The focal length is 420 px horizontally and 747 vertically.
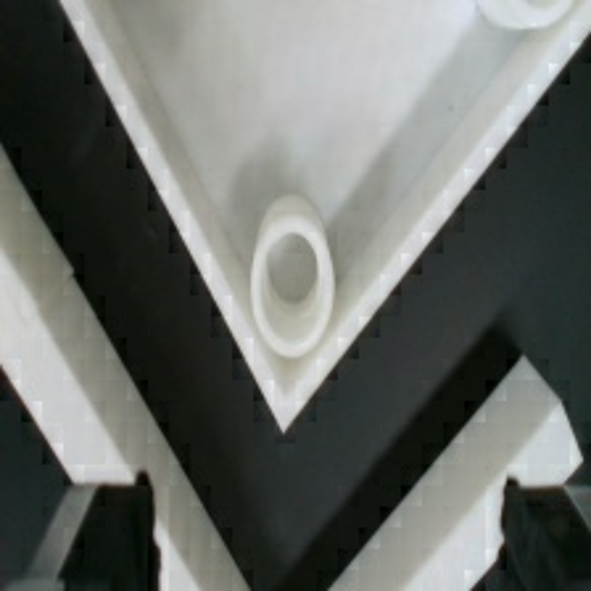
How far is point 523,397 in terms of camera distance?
188 millimetres

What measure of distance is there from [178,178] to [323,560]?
0.13 meters

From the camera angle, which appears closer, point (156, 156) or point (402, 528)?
point (156, 156)

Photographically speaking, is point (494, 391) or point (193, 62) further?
point (494, 391)

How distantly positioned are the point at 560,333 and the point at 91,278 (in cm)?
21.6

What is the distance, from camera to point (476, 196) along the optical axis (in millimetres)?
185

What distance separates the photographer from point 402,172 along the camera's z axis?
0.589 ft

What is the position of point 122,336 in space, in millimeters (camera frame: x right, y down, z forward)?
(-80, 12, 189)

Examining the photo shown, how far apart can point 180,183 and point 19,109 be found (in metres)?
0.07

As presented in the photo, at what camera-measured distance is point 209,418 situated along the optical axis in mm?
197

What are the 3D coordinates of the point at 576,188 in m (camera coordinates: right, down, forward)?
(0.124, -0.026, 0.187)

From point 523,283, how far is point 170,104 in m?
0.16

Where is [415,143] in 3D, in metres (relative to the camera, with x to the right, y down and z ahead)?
(0.049, -0.035, 0.178)

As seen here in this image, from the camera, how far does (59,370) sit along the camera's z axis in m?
0.17

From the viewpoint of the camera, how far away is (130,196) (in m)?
0.18

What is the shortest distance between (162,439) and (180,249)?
2.03 inches

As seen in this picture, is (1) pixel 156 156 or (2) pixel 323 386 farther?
(2) pixel 323 386

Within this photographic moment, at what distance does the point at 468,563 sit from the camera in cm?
18.3

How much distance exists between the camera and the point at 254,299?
15.4 cm

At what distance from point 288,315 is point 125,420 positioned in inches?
2.95

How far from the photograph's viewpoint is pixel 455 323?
19.5 centimetres
